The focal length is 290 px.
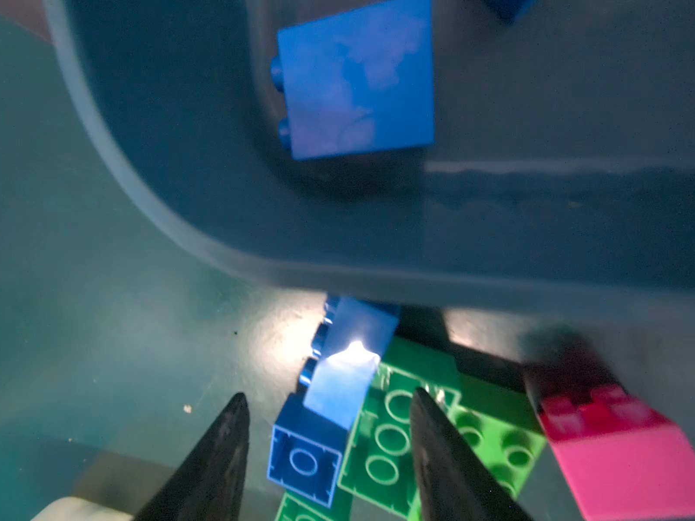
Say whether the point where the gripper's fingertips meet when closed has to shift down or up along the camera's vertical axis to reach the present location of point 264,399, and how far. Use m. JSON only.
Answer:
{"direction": "down", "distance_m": 0.024}

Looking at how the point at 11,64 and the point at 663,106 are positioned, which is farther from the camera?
the point at 11,64

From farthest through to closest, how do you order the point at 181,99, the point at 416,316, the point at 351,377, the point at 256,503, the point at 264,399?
the point at 256,503 → the point at 264,399 → the point at 416,316 → the point at 351,377 → the point at 181,99

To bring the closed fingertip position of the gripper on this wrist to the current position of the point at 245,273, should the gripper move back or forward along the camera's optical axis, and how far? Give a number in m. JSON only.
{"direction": "back", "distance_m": 0.040}

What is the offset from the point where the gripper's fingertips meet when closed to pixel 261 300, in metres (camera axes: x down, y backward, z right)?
(-0.027, -0.040, -0.032)

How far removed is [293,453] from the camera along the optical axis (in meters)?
0.132

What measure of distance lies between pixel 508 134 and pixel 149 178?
10.2 cm

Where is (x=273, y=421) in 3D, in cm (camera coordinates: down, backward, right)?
(8.0, -16.0, -4.0)

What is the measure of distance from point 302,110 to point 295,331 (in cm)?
9.5

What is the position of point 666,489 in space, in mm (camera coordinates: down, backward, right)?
(58, -91, 85)

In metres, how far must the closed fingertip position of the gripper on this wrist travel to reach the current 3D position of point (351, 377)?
0.013

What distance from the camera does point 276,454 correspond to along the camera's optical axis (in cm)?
13.6

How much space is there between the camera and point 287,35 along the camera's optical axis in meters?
0.069

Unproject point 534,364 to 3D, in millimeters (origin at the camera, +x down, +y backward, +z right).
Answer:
(36, -119, 70)

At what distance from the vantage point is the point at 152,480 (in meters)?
0.205

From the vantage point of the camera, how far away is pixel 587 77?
3.44 inches

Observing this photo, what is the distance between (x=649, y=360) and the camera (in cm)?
11.1

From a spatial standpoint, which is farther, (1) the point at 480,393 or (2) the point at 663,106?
(1) the point at 480,393

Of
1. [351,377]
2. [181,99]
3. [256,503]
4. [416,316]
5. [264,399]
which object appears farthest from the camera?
[256,503]

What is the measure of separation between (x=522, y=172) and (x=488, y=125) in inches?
0.71

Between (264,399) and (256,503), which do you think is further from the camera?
(256,503)

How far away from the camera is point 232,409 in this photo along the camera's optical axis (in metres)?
0.082

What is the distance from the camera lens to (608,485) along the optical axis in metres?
0.094

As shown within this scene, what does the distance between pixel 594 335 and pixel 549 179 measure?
0.055 meters

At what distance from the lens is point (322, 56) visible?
0.229ft

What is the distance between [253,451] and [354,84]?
0.603 ft
